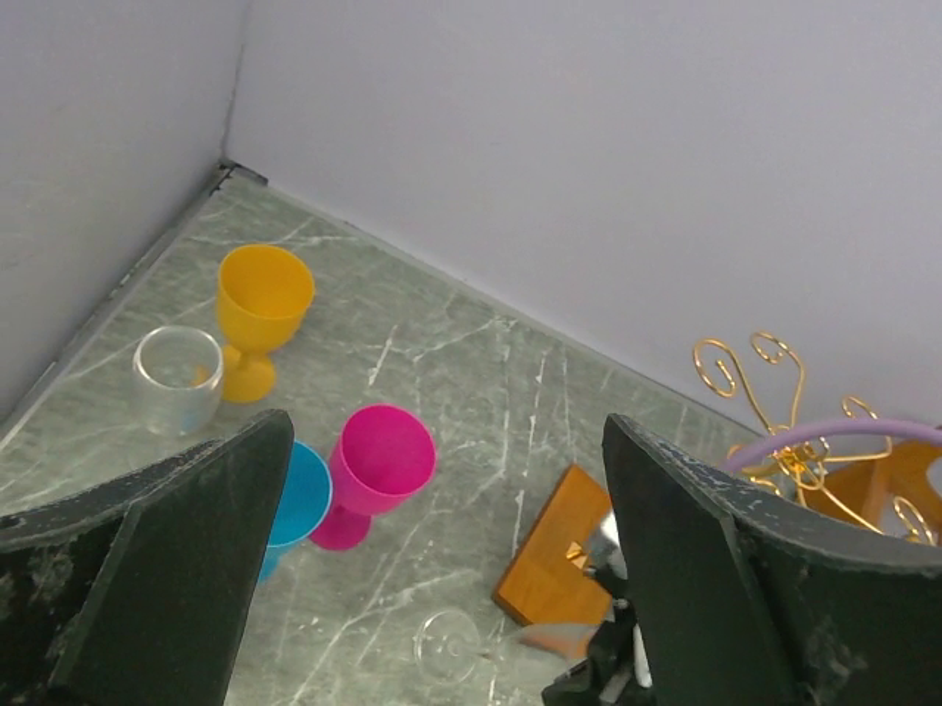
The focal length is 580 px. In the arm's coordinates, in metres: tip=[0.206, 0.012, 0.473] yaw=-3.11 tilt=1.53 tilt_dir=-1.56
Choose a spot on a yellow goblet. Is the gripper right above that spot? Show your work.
Yellow goblet: at (267, 286)
Going straight down, the gripper lands at: (228, 675)
Gap right in the image ≈ -0.062 m, ignoring height (the point only appears right of the landing spot because of the viewpoint)
Gap up in the image ≈ 0.306 m
Image right, in the arm's axes = (cos(yaw), sin(yaw)) = (cos(-3.11), sin(-3.11)) = (-1.000, -0.032)
Image up, in the arm's axes = (-sin(yaw), cos(yaw)) = (0.032, -1.000)
Move = gap right * image right + gap up * image up = -0.062 * (-1.000, -0.032) + 0.306 * (0.032, -1.000) = (0.072, -0.304) m
New position = tip + move = (0.206, 0.012) + (0.072, -0.304) = (0.278, -0.292) m
Length of the move = sqrt(0.072^2 + (-0.304)^2) = 0.312 m
Lined up (within 0.02 m)? 0.312 >= 0.02, so no
